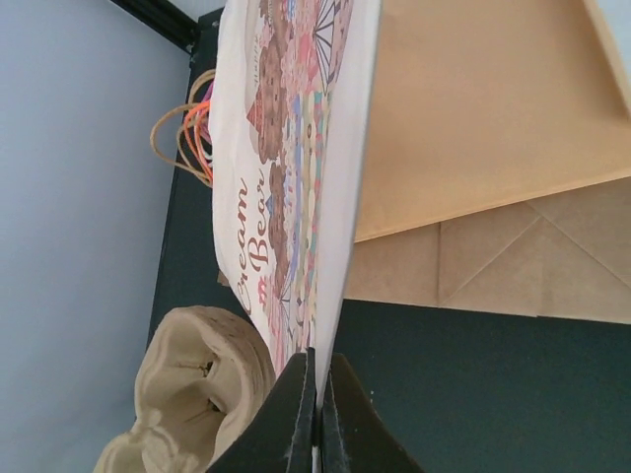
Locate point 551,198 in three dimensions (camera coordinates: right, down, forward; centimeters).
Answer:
(13.5, -2.4, 22.1)

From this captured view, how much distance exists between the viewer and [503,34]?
228 millimetres

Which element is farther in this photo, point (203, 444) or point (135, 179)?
point (135, 179)

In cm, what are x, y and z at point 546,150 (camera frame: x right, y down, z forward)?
(12.6, -4.9, 21.0)

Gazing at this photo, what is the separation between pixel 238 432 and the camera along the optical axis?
0.795 feet

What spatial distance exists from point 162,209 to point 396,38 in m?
0.362

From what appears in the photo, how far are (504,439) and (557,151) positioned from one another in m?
0.169

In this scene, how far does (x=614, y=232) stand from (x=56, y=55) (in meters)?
0.503

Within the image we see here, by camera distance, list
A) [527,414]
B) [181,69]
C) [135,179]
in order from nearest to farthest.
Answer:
1. [527,414]
2. [135,179]
3. [181,69]

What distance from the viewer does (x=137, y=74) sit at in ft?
1.540

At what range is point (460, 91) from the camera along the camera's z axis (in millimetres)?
239

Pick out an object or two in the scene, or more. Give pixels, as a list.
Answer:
- bag (287, 177)

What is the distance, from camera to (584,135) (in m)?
0.201

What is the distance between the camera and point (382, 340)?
0.910 ft

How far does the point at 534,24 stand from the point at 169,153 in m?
0.426

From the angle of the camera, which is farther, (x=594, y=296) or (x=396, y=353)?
(x=396, y=353)

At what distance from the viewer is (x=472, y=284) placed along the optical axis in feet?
0.779

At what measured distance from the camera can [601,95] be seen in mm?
197
